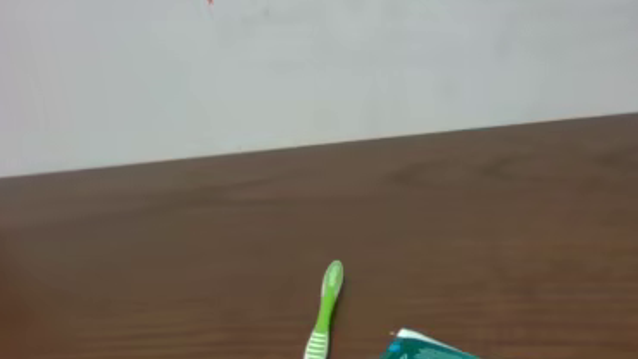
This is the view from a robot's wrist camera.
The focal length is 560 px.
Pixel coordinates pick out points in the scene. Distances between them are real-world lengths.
[INFO] range the point at x=340, y=111 to the point at x=375, y=202: 14.8 centimeters
[INFO] depth margin the point at x=269, y=38 over the point at x=375, y=202: 8.6 centimeters
[INFO] depth reading for the point at x=550, y=81: 55.7 centimeters
[INFO] the point at x=535, y=197 depth (from camera): 45.2 centimeters
[INFO] the point at x=512, y=346 observed depth: 31.1 centimeters
